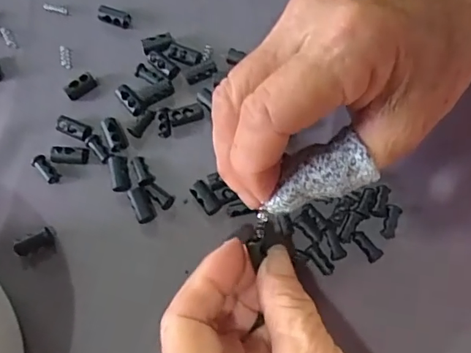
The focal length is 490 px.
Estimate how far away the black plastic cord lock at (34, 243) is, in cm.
25.4
